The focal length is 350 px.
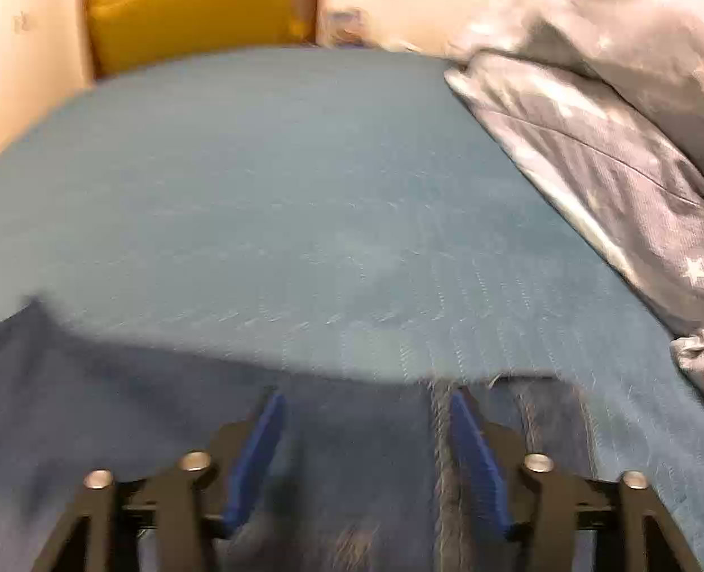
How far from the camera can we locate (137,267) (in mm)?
245

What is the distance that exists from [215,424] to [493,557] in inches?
5.27

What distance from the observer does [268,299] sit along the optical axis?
0.23 meters

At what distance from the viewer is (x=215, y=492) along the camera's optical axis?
0.06m

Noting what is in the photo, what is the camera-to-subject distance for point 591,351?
0.722 ft

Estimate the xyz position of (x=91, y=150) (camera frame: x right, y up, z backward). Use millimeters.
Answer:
(-426, 227, -420)

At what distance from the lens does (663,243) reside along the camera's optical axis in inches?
9.03

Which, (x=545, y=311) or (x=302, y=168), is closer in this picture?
(x=545, y=311)

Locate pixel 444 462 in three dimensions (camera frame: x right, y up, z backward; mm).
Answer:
(38, -72, -126)

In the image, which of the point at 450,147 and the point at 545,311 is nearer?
the point at 545,311

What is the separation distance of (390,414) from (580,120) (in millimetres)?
402

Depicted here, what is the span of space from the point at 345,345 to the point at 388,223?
13.3cm

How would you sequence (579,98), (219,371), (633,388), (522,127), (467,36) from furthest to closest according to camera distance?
(467,36), (522,127), (579,98), (633,388), (219,371)

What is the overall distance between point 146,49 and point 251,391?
158.6cm

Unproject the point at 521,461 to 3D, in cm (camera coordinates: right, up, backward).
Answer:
(4.0, -4.2, -6.9)

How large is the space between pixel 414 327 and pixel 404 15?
6.621 feet

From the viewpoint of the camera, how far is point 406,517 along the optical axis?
114 millimetres

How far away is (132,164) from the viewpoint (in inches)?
14.62

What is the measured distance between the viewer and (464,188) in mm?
363

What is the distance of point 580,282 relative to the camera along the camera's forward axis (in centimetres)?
27.5

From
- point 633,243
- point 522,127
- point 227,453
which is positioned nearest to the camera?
point 227,453

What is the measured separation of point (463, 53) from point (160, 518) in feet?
3.14
